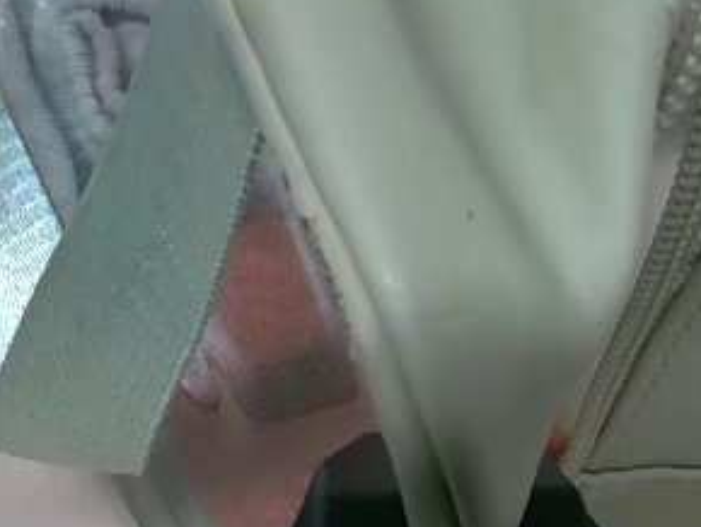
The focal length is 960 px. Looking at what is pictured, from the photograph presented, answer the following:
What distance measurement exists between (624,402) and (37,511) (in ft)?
0.443

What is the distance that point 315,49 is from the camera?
74 millimetres

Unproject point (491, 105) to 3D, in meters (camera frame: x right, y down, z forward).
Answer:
(0.011, -0.012, 0.076)

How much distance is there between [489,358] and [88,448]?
0.083 meters

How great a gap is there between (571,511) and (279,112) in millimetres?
37

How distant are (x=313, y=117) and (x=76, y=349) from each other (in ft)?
0.210

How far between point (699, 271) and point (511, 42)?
0.027 m

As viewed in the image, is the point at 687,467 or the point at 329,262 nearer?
the point at 329,262

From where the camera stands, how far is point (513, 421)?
6.6 centimetres

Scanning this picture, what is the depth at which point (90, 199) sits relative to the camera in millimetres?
112

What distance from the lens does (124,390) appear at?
0.408 ft

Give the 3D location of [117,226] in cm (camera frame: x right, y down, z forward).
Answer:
(-2.7, -0.4, 11.3)

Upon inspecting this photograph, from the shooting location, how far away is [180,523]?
0.587 ft

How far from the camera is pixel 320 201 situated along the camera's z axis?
70mm

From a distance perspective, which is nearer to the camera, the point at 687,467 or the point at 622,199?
the point at 622,199

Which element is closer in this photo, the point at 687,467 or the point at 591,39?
the point at 591,39

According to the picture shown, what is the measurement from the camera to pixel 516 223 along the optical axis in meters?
0.070

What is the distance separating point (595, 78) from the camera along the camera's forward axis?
0.247 feet

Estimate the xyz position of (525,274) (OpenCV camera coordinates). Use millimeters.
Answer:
(12, 1, 68)

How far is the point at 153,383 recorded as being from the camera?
12.3cm
